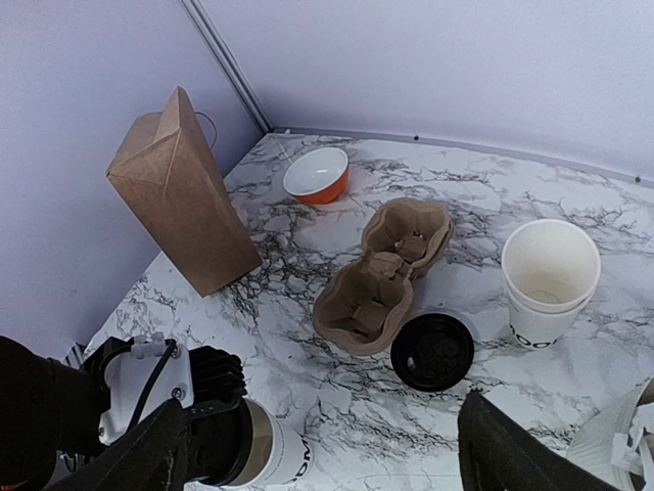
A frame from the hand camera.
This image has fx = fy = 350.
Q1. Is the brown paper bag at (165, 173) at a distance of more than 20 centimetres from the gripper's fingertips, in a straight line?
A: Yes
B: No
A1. A

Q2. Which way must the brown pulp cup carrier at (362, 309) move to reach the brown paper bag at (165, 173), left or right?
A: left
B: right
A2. A

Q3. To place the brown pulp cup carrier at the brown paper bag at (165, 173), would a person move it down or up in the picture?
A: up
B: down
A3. A

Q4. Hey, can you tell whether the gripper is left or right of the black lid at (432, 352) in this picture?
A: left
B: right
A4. A

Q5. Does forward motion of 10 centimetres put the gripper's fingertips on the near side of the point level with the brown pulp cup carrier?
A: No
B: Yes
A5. B

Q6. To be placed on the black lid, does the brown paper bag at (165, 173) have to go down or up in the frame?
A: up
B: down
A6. B

